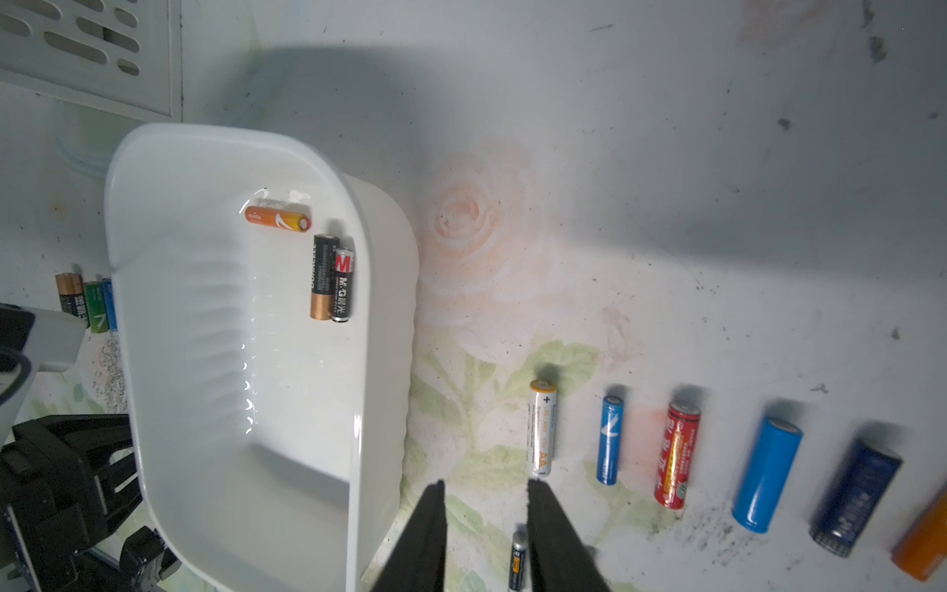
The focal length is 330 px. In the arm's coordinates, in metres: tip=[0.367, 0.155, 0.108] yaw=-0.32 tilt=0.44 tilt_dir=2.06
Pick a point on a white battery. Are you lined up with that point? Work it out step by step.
White battery: at (540, 387)
Going straight down, the gripper lands at: (478, 494)
Offset right in the picture ≈ 0.005 m
Offset up in the picture ≈ -0.003 m
Picture right, in the arm's axes = (cos(yaw), sin(yaw)) = (cos(-0.32), sin(-0.32)) = (0.949, -0.315)
Picture up, in the arm's axes = (-sin(yaw), cos(yaw)) = (0.315, 0.949)
Move = offset right × picture right + offset up × picture up = 0.005 × (0.949, -0.315) + (-0.003) × (0.315, 0.949) = (0.004, -0.004) m
Goal = tip + move = (0.367, 0.155) + (0.004, -0.004) = (0.371, 0.151) m
Distance to move = √(0.004² + (-0.004)²) = 0.006 m
Lined up (within 0.02 m)? 0.006 < 0.02, so yes
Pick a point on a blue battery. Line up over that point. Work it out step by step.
Blue battery: at (781, 436)
Going straight down, the gripper lands at: (478, 494)
Offset right in the picture ≈ 0.109 m
Offset up in the picture ≈ -0.010 m, ignoring height (the point only appears above the landing spot because of the viewpoint)
Picture right, in the arm's axes = (cos(yaw), sin(yaw)) = (cos(-0.32), sin(-0.32)) = (0.949, -0.315)
Picture up, in the arm's axes = (-sin(yaw), cos(yaw)) = (0.315, 0.949)
Move = offset right × picture right + offset up × picture up = 0.109 × (0.949, -0.315) + (-0.010) × (0.315, 0.949) = (0.100, -0.044) m
Goal = tip + move = (0.367, 0.155) + (0.100, -0.044) = (0.467, 0.111) m
Distance to move = √(0.100² + (-0.044)²) = 0.109 m
Lined up already (within 0.02 m)? 0.109 ≥ 0.02, so no
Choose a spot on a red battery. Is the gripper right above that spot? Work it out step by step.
Red battery: at (682, 422)
Going straight down, the gripper lands at: (478, 494)
Offset right in the picture ≈ 0.072 m
Offset up in the picture ≈ -0.010 m, ignoring height (the point only appears above the landing spot because of the viewpoint)
Picture right, in the arm's axes = (cos(yaw), sin(yaw)) = (cos(-0.32), sin(-0.32)) = (0.949, -0.315)
Picture up, in the arm's axes = (-sin(yaw), cos(yaw)) = (0.315, 0.949)
Move = offset right × picture right + offset up × picture up = 0.072 × (0.949, -0.315) + (-0.010) × (0.315, 0.949) = (0.065, -0.032) m
Goal = tip + move = (0.367, 0.155) + (0.065, -0.032) = (0.432, 0.123) m
Distance to move = √(0.065² + (-0.032)²) = 0.072 m
Lined up (within 0.02 m)? 0.072 ≥ 0.02, so no
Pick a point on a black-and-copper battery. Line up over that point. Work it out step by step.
Black-and-copper battery: at (323, 241)
Going straight down, the gripper lands at: (478, 494)
Offset right in the picture ≈ -0.123 m
Offset up in the picture ≈ 0.067 m
Picture right, in the arm's axes = (cos(yaw), sin(yaw)) = (cos(-0.32), sin(-0.32)) = (0.949, -0.315)
Picture up, in the arm's axes = (-sin(yaw), cos(yaw)) = (0.315, 0.949)
Move = offset right × picture right + offset up × picture up = -0.123 × (0.949, -0.315) + 0.067 × (0.315, 0.949) = (-0.096, 0.102) m
Goal = tip + move = (0.367, 0.155) + (-0.096, 0.102) = (0.271, 0.257) m
Distance to move = √((-0.096)² + 0.102²) = 0.140 m
Lined up already (within 0.02 m)? 0.140 ≥ 0.02, so no
